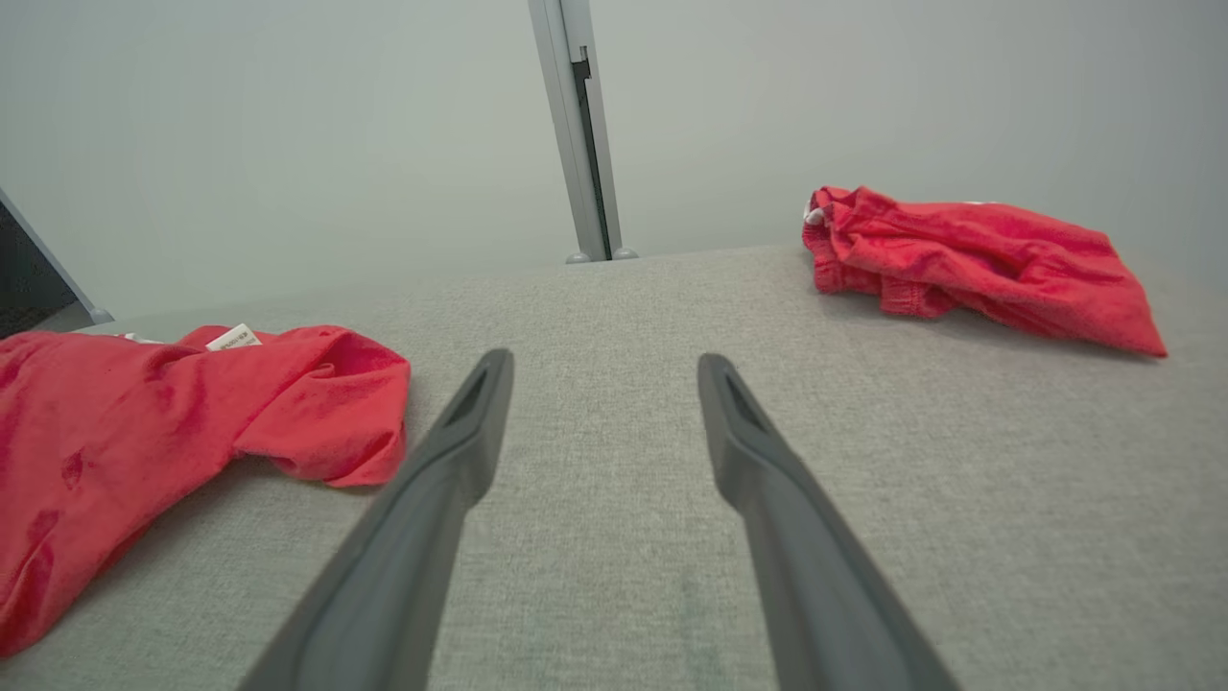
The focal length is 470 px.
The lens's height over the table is 0.160 m.
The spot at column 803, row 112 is 0.031 m above the table.
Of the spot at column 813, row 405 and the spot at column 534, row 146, the spot at column 534, row 146 is higher.
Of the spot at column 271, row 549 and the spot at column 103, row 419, the spot at column 271, row 549 is lower.
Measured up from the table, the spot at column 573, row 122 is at 0.049 m.
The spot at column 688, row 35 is 0.127 m above the table.
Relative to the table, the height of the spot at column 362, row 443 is 0.022 m.
